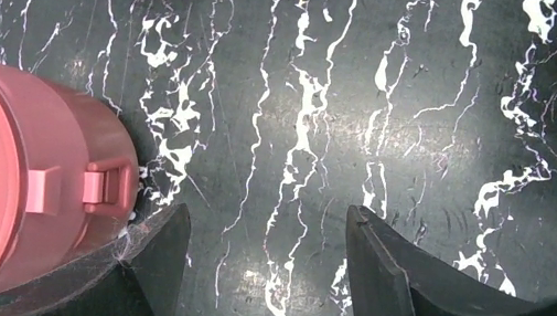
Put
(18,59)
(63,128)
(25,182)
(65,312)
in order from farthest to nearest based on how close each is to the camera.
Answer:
(18,59), (63,128), (25,182), (65,312)

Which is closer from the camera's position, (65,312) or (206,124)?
(65,312)

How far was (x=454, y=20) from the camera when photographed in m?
0.371

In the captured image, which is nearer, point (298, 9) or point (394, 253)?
point (394, 253)

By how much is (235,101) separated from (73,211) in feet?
0.524

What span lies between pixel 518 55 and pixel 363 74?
121 millimetres

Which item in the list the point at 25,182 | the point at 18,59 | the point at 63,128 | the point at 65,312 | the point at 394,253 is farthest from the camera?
the point at 18,59

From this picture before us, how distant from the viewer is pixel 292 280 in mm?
379

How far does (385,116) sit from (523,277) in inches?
6.40

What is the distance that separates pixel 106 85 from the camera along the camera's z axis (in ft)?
1.308

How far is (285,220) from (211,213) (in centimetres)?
6.0

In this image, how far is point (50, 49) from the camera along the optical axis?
40.4 cm

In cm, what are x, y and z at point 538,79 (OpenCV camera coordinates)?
(20.1, -6.1, 36.3)

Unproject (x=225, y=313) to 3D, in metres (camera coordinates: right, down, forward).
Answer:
(-0.042, 0.124, 0.384)

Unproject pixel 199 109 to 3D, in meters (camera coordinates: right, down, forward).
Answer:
(-0.064, -0.039, 0.390)

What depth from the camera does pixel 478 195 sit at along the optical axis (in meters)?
0.366

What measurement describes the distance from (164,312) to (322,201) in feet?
0.870

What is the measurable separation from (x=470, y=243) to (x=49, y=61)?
1.225 feet

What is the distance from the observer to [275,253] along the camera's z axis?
0.381 meters

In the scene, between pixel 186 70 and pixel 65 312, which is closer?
pixel 65 312

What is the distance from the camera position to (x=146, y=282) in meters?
0.102

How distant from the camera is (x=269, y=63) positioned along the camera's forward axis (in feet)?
1.264

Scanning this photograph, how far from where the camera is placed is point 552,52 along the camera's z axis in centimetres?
36.3
